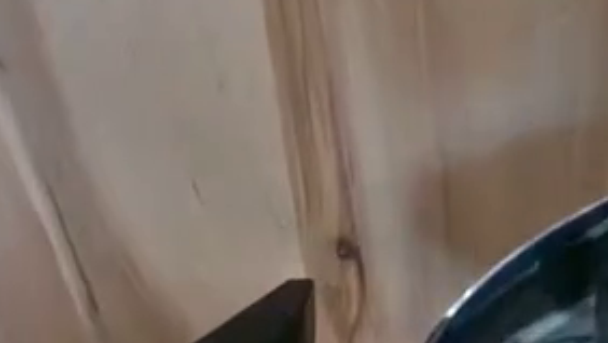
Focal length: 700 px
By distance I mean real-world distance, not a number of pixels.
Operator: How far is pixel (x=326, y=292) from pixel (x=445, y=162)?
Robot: Roughly 3.3 cm.
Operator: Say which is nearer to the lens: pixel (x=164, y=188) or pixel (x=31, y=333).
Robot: Pixel (x=164, y=188).
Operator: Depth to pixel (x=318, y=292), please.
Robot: Roughly 12.3 cm.
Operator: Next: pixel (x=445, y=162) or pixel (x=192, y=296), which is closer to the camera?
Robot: Pixel (x=445, y=162).
